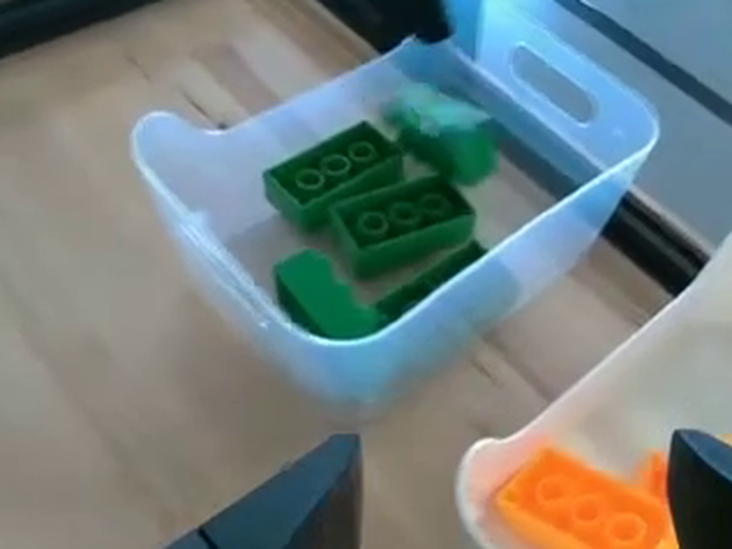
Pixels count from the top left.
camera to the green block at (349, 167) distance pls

Approximately 37.2 centimeters

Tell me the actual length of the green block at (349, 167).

Approximately 6.9 centimeters

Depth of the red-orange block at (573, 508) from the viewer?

Approximately 28.1 centimeters

